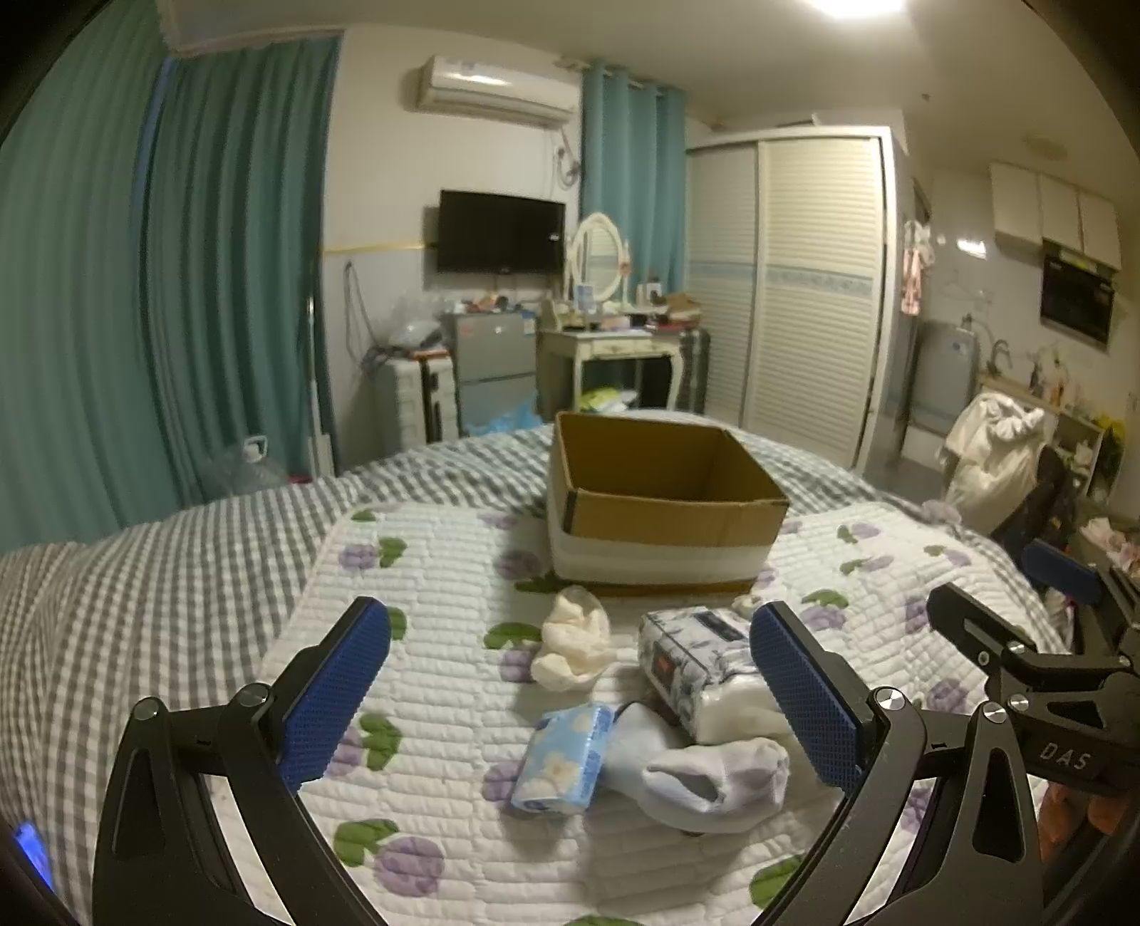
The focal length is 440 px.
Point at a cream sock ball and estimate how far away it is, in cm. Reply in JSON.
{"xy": [574, 642], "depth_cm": 29.8}
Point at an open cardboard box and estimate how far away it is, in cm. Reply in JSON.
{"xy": [663, 506], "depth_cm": 35.5}
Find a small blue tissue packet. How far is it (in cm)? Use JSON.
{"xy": [563, 759], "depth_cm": 21.7}
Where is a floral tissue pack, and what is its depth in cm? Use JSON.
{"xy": [710, 659], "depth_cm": 23.8}
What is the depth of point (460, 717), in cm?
27.7
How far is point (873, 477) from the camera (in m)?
2.181
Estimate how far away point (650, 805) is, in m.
0.177
